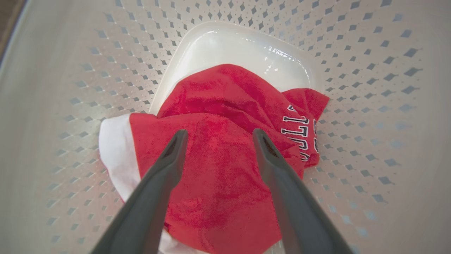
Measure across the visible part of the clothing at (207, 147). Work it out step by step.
Actual span ≈ 18.0 cm
Opposite edges: (178, 240), (234, 65)
Span in the image = √((234 - 178)² + (240 - 65)²) = 184 px
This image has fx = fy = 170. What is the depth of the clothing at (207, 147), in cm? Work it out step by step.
Distance = focal length · actual span / span in the image = 170 · 18.0 / 184 = 16.6 cm
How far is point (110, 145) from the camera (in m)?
0.160
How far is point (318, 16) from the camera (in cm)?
14.9
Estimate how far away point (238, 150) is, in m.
0.158
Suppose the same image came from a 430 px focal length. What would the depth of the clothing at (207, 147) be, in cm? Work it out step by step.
Distance = focal length · actual span / span in the image = 430 · 18.0 / 184 = 42.1 cm
